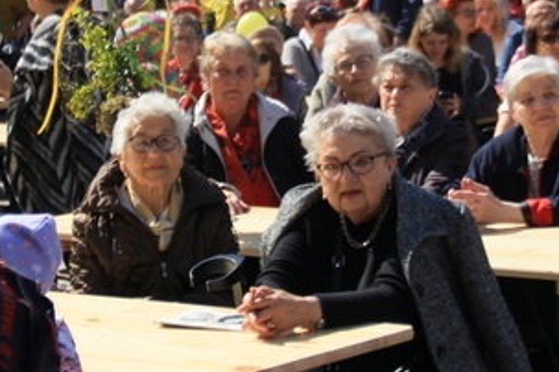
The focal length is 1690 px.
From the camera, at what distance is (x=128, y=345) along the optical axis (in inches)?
171

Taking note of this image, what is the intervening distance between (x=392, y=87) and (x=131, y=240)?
53.7 inches

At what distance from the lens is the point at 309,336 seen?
4.34 metres

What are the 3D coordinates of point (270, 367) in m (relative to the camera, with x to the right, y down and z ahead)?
(-0.02, 0.42, 3.98)

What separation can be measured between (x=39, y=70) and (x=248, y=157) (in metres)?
0.95

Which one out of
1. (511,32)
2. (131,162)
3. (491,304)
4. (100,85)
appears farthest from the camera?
(511,32)

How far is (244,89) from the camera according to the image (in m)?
6.82

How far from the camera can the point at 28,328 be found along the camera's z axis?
8.00 ft

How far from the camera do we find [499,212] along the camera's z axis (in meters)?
5.68

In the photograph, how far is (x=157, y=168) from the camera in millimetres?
5286

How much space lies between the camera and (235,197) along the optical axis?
6.37 meters

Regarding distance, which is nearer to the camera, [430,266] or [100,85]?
[430,266]

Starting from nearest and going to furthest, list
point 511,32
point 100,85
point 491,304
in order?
point 491,304
point 100,85
point 511,32

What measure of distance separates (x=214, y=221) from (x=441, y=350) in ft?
3.62

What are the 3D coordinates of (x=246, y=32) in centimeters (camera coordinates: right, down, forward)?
(-21, -98, 1074)

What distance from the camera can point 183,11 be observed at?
10.3 metres

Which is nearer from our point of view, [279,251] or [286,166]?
[279,251]

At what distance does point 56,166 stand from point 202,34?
3.13m

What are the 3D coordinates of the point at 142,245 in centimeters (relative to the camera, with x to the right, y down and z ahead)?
(-43, 19, 530)

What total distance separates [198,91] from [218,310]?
3.94 metres

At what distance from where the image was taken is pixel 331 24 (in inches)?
414

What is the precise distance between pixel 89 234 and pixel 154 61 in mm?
1731

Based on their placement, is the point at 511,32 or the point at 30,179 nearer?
the point at 30,179
